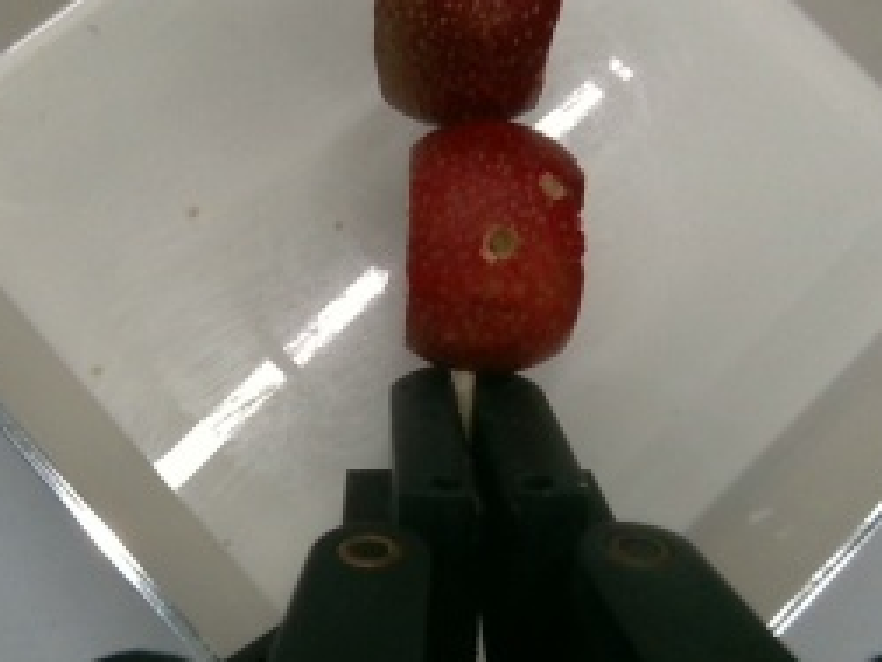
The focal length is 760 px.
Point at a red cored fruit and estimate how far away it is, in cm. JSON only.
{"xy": [498, 176], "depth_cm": 8.4}
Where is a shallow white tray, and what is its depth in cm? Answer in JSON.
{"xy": [827, 131], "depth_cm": 12.9}
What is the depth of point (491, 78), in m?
0.085
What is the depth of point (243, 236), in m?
0.120
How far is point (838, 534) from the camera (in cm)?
12.0
